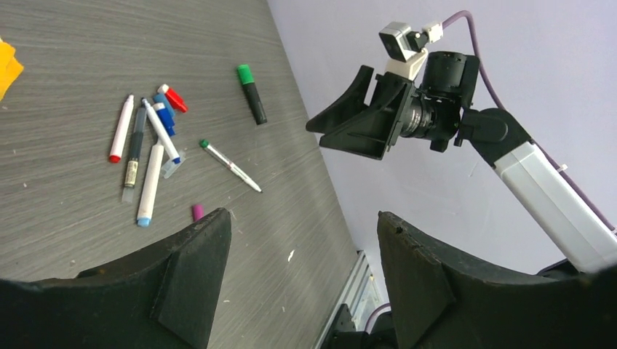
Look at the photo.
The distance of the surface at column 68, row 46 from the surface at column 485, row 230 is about 0.80m.
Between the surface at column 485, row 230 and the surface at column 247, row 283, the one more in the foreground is the surface at column 247, row 283.
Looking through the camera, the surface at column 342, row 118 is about 0.43m away.
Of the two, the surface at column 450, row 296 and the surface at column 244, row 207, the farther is the surface at column 244, row 207.
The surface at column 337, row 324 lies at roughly 0.60m from the camera.
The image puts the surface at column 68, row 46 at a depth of 0.30m.
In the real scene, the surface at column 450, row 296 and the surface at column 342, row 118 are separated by 0.38m, point to point.
